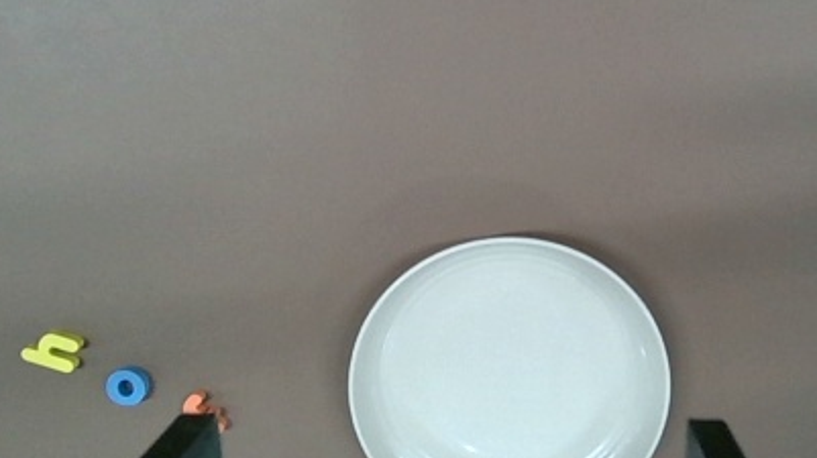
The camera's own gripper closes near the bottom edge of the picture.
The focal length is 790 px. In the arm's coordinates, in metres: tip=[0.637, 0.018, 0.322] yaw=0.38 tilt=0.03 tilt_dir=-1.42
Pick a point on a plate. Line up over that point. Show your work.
Plate: pixel (510, 369)
Spot straight below the gripper: (493, 170)
Offset right in the picture ≈ 0.009 m
Offset up in the picture ≈ -0.129 m
Picture right, in the arm's axes = (cos(yaw), sin(yaw)) = (cos(0.38), sin(0.38)) = (0.929, 0.371)
Picture up, in the arm's axes = (-sin(yaw), cos(yaw)) = (-0.371, 0.929)
Move = offset right × picture right + offset up × picture up = 0.009 × (0.929, 0.371) + (-0.129) × (-0.371, 0.929) = (0.056, -0.117) m
New position = tip + move = (0.637, 0.018) + (0.056, -0.117) = (0.693, -0.099) m
Distance to move = √(0.056² + (-0.117)²) = 0.130 m
Lined up before moving (within 0.02 m)? 0.130 ≥ 0.02, so no
